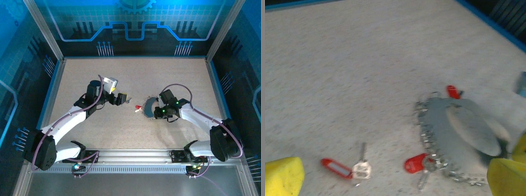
spatial distance the point at (325, 32) to the table at (335, 56) ... 76 mm.
foreground pick, the table at (335, 56) vs the loose key at (362, 165) ... The loose key.
the point at (478, 165)/the point at (348, 21) farther from lens ... The point at (348, 21).
